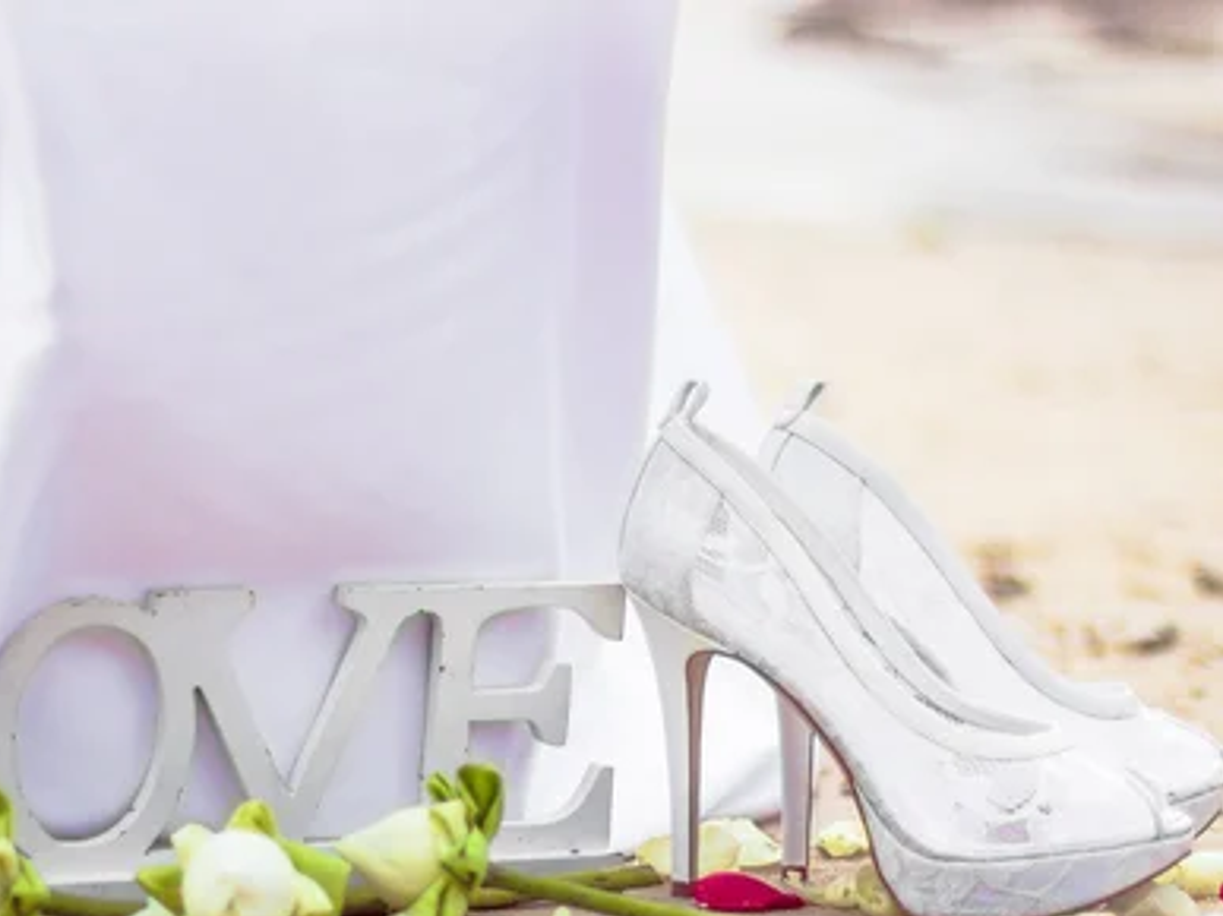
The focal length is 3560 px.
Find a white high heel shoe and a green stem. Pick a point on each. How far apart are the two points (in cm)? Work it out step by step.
White high heel shoe: pixel (867, 705), depth ~ 130.1 cm
Green stem: pixel (355, 904), depth ~ 129.0 cm
Difference across the image ~ 20.0 cm
Depth difference = 130.1 - 129.0 = 1.1 cm
Total distance = sqrt(difference across the image**2 + depth difference**2) = sqrt(20.0**2 + 1.1**2) = 20.0 cm
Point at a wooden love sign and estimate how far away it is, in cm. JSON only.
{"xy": [197, 680], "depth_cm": 132.7}
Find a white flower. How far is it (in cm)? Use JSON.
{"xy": [241, 892], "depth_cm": 119.8}
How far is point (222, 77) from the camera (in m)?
1.275
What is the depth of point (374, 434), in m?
1.339
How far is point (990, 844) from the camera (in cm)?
128.3
